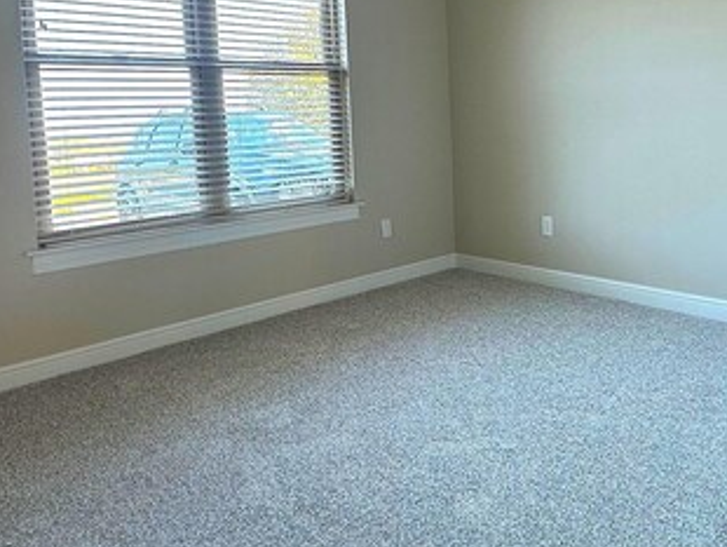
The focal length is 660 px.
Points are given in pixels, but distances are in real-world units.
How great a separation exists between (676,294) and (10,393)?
3.22 meters

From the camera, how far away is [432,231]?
4.55 meters

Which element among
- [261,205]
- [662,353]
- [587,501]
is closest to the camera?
[587,501]

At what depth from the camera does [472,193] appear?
4.49 m

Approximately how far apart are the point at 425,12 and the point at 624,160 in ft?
5.37

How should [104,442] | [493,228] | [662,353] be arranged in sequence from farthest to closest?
[493,228] → [662,353] → [104,442]

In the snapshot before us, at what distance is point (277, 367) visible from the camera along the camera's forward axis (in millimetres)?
3083

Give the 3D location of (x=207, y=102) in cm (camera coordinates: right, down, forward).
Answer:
(-80, -90, 334)

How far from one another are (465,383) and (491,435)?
1.45ft

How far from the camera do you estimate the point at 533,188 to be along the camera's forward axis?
4.10 m

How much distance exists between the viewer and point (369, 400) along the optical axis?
2.71m

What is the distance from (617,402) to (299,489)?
1.24m

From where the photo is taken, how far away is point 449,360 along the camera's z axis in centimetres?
307

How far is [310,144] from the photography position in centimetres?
381

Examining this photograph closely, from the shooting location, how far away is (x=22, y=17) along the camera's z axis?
8.95 ft

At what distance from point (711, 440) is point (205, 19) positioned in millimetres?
2856

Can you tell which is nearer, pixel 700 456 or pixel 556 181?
pixel 700 456

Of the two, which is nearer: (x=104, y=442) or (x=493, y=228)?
(x=104, y=442)

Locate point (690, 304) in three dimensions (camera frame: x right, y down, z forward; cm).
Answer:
(173, 14, 350)

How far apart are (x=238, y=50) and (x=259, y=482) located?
7.22 ft

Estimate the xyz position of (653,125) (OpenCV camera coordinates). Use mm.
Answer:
(1579, -810, 3445)

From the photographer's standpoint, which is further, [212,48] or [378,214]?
[378,214]

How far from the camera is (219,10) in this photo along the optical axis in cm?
329
